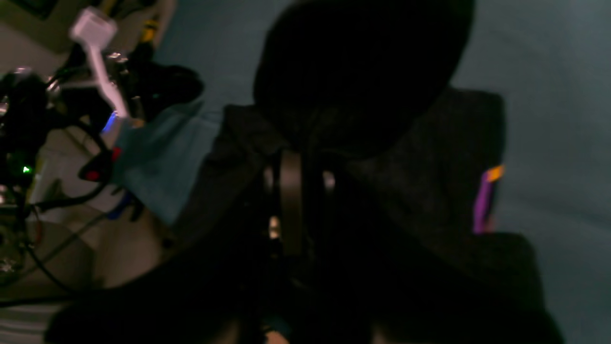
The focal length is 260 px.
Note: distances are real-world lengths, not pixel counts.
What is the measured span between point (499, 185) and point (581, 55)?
9.8 centimetres

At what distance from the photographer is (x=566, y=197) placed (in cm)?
15.8

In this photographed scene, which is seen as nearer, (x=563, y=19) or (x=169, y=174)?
(x=563, y=19)

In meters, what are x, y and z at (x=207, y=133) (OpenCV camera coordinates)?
(-0.146, -0.057, 0.385)

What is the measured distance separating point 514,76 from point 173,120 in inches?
17.68

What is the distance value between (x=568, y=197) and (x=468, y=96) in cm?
8.9

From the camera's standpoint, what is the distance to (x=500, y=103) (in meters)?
0.184

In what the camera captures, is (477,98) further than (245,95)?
No

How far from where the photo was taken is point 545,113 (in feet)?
0.556

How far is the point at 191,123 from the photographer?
413mm

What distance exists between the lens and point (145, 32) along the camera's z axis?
65.8cm

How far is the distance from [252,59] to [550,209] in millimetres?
362

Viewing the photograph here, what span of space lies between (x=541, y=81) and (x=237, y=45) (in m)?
0.375

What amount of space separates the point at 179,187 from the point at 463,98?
37.3 cm

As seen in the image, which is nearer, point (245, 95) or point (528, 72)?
point (528, 72)

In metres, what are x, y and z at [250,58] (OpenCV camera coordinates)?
(-0.080, -0.164, 0.377)

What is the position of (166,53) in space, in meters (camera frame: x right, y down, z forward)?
(-0.296, -0.253, 0.553)

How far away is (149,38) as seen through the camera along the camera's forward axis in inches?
24.83

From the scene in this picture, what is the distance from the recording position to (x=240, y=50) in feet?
1.299

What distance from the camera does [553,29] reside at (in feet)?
0.577

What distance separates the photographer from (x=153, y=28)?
0.638 meters
